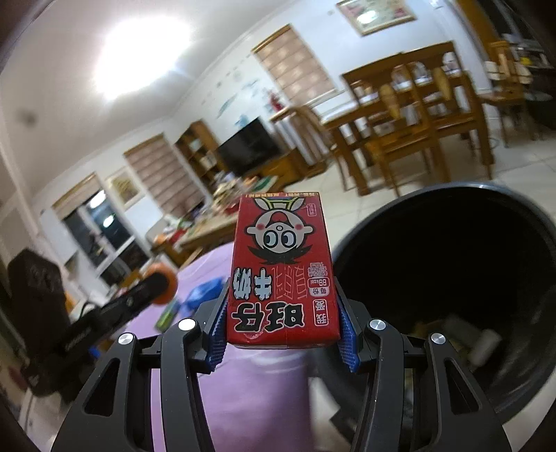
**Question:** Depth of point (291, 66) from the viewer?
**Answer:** 2.73 m.

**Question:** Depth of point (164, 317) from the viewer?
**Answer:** 0.41 m.

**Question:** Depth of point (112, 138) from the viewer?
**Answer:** 2.99 m.

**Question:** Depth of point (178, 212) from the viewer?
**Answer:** 4.10 m.

